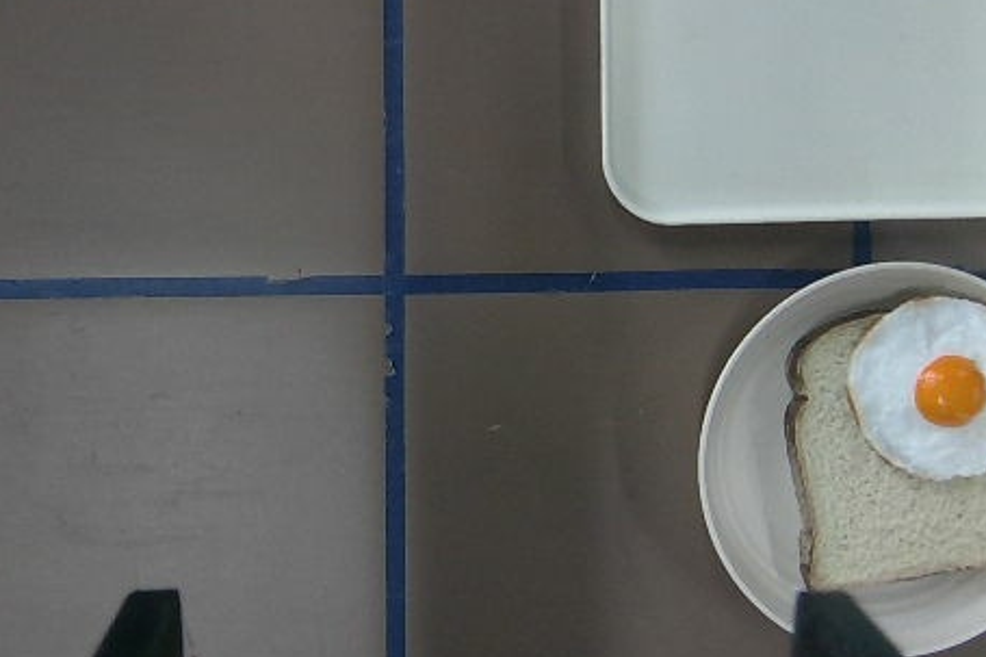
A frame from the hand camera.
if the hand moves 20 cm straight ahead, does it still fall short of the plate at (928,614)
yep

Relative to the hand, does the plate at (928,614) fall on the left or right? Tell me briefly.
Right for the plate at (928,614).

